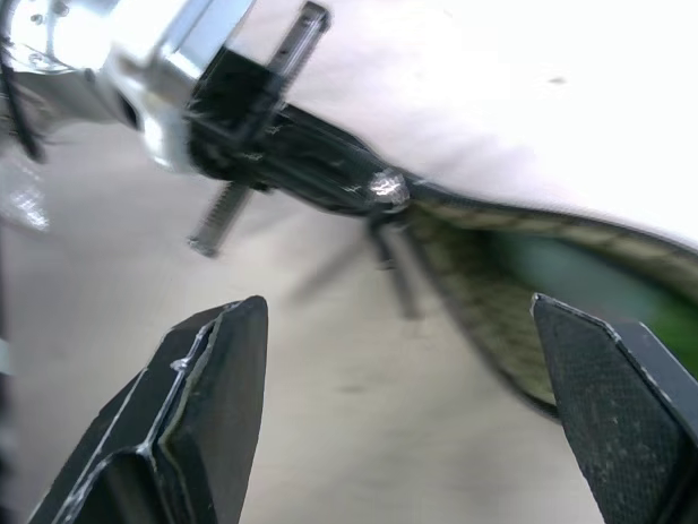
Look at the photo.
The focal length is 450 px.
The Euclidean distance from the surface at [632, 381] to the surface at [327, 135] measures 0.132 m.
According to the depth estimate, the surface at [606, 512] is 0.074 m from the camera.
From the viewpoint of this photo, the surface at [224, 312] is 0.081 m away.
